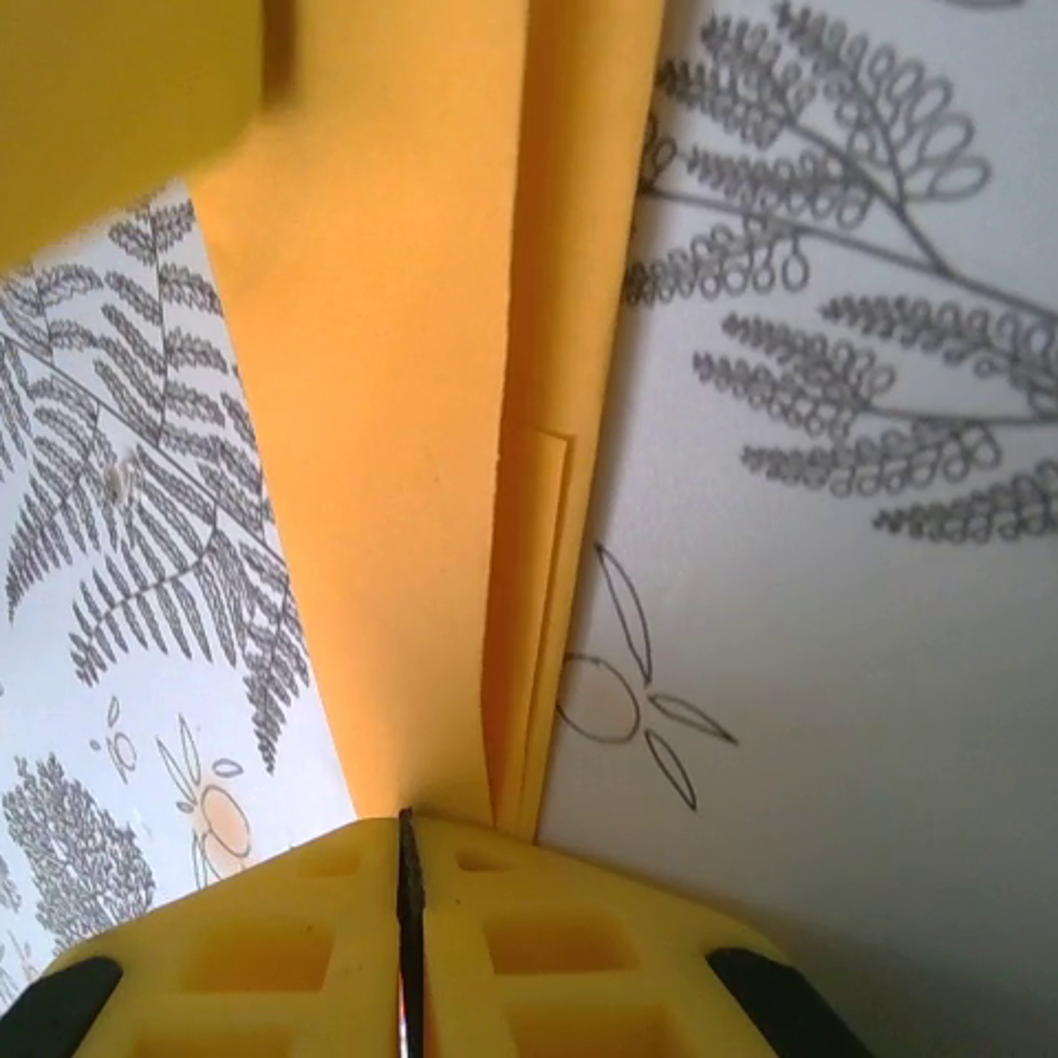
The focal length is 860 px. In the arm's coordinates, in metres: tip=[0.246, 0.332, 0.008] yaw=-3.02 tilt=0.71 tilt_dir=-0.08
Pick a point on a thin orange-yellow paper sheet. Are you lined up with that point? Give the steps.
Thin orange-yellow paper sheet: at (360, 210)
Where the gripper would land, going straight down: (419, 852)
Error right in the image ≈ 0.000 m
Error up in the image ≈ 0.065 m
Image right, in the arm's axes = (cos(yaw), sin(yaw)) = (cos(-3.02), sin(-3.02)) = (-0.993, -0.121)
Image up, in the arm's axes = (-sin(yaw), cos(yaw)) = (0.121, -0.993)
Move = error right × image right + error up × image up = 0.000 × (-0.993, -0.121) + 0.065 × (0.121, -0.993) = (0.008, -0.065) m
Goal = tip + move = (0.246, 0.332) + (0.008, -0.065) = (0.254, 0.267) m
Distance to move = √(0.008² + (-0.065)²) = 0.065 m
Lined up (within 0.02 m)? 0.065 ≥ 0.02, so no
